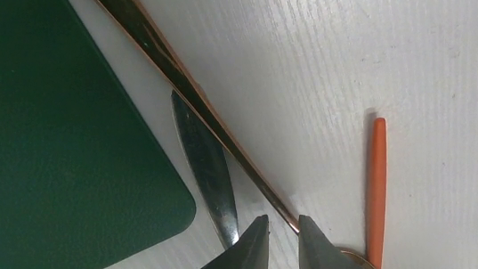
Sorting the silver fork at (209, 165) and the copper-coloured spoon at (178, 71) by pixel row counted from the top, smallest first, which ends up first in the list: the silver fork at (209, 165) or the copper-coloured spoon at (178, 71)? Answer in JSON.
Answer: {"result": "the copper-coloured spoon"}
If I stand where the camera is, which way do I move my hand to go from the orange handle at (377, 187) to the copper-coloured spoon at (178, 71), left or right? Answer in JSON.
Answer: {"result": "left"}
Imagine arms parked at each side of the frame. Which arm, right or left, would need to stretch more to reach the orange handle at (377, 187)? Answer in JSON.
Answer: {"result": "left"}
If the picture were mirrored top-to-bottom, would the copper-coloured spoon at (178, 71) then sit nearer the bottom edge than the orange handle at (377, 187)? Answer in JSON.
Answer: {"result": "yes"}
